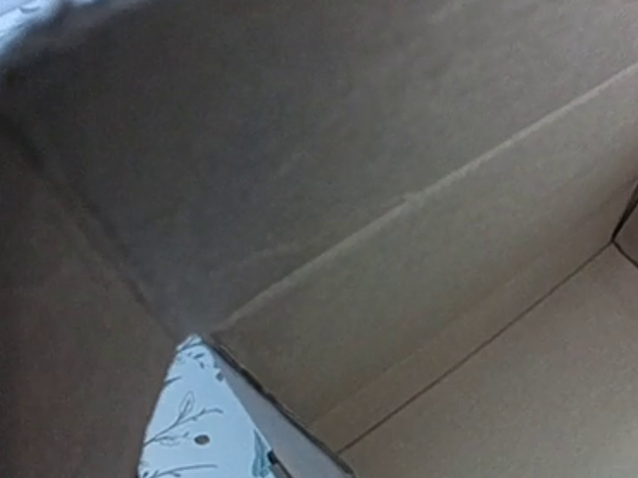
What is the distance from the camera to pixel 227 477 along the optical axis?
290 mm

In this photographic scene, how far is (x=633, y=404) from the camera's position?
27.9 cm

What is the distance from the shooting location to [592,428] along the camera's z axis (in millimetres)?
276

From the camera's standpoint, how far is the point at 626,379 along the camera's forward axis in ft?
0.94

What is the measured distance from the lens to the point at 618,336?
11.75 inches

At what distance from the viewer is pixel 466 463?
27.4cm
